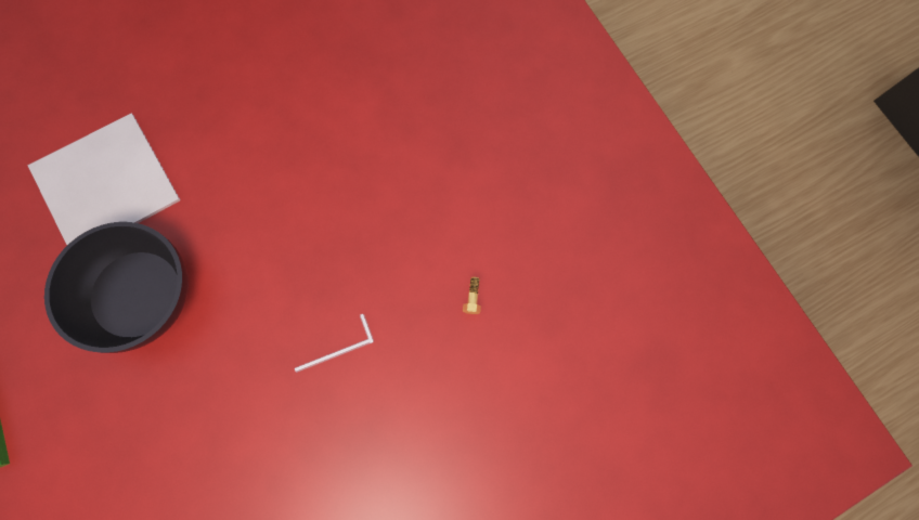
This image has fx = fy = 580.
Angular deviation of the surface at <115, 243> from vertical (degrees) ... 26
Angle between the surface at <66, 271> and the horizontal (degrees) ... 80
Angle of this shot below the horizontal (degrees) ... 75
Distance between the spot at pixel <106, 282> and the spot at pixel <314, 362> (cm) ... 18.0
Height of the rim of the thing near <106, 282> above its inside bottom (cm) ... 3.2
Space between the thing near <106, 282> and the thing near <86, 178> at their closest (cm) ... 1.6
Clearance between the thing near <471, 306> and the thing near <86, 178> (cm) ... 25.3
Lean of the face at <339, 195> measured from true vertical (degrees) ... 90
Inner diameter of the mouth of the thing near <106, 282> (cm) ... 9.3
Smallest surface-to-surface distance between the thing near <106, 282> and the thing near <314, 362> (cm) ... 9.6
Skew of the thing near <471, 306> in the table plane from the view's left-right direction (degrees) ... 83
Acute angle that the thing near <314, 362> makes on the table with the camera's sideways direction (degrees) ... 22
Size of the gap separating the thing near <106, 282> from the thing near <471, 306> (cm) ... 21.3
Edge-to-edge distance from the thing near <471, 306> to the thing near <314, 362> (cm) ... 7.4
